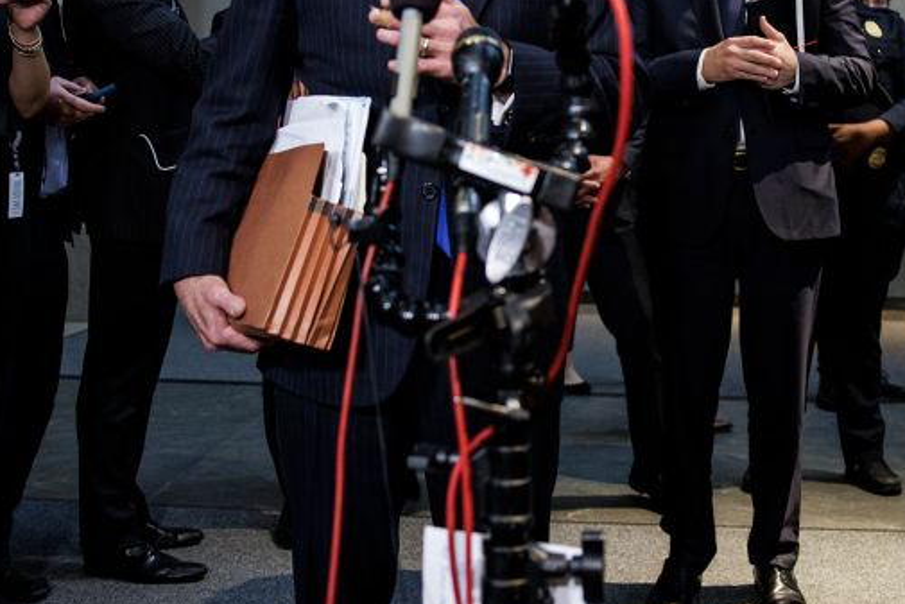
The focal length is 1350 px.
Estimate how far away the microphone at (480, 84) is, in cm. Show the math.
Edges: (480, 26), (486, 143)
Actual size across the line of sight ≈ 11.4 cm
Size in pixels = sqrt((486 - 480)^2 + (143 - 26)^2) = 117 px
Depth = focal length * actual size / size in pixels = 1350 * 11.4 / 117 = 131.5 cm
